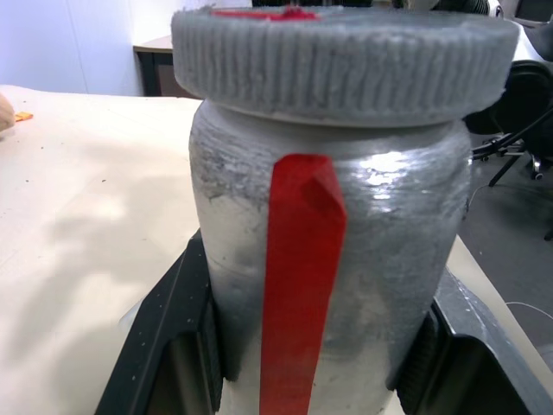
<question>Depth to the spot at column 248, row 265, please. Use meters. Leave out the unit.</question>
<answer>0.055</answer>
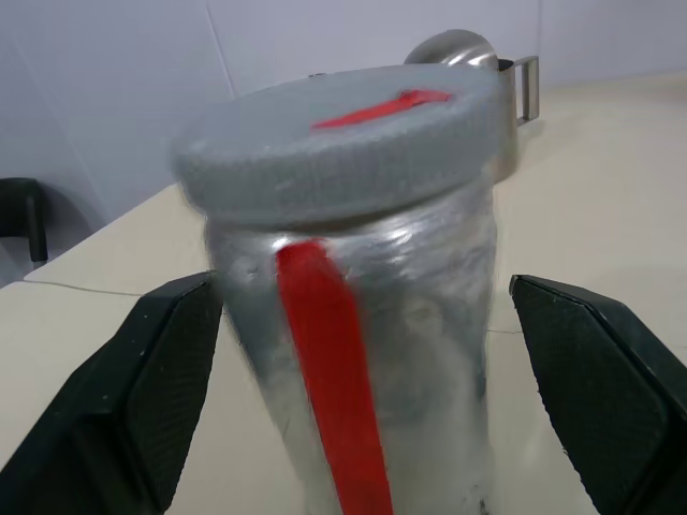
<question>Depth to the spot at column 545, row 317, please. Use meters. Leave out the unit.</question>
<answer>0.085</answer>
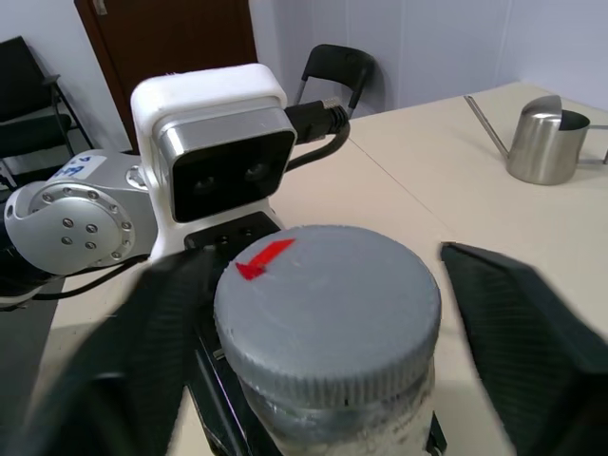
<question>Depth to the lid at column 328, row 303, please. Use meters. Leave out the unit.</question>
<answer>0.074</answer>
